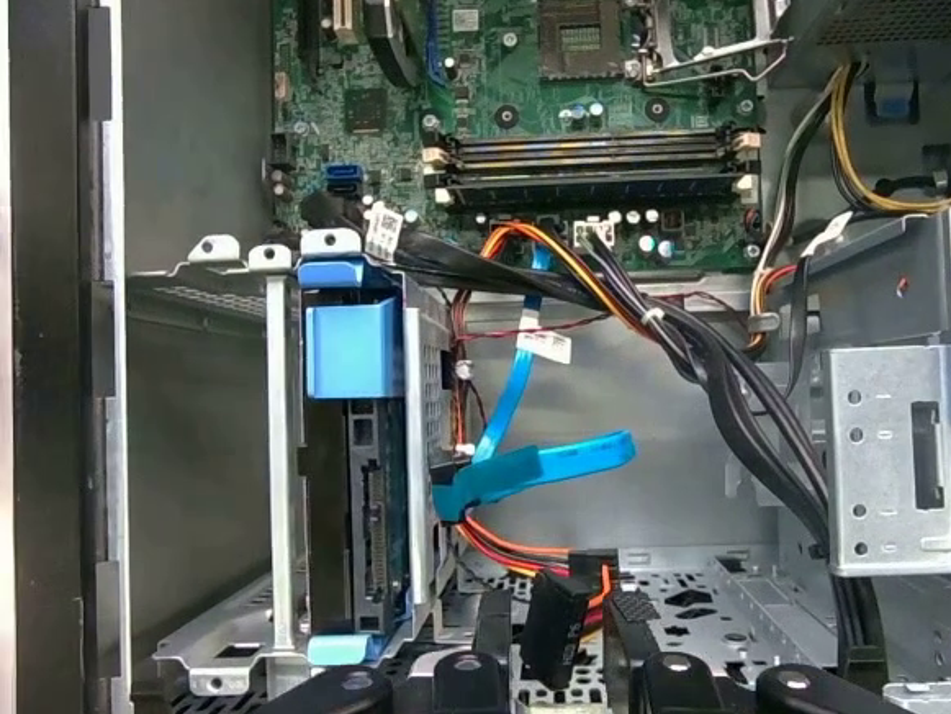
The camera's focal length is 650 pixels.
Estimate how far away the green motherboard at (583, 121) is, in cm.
32.6
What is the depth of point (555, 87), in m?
0.324
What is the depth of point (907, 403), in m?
0.171
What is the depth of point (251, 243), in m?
0.300
